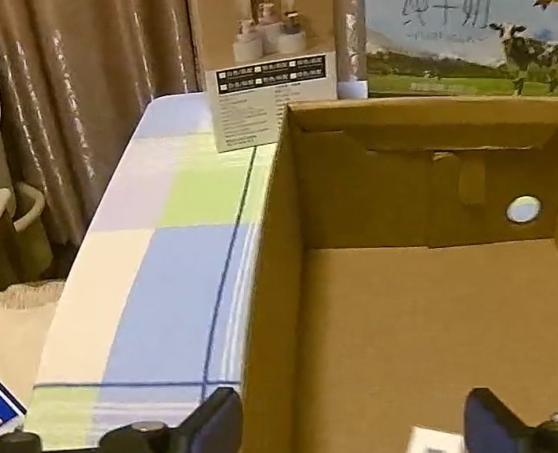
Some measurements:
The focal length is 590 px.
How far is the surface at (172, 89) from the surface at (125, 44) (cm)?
18.5 centimeters
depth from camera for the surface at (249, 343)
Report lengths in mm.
234 millimeters
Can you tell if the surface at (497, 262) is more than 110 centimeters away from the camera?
no
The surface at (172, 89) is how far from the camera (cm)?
159.7 centimeters
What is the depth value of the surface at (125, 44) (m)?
1.516 meters
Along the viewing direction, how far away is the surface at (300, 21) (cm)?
54.8 centimeters
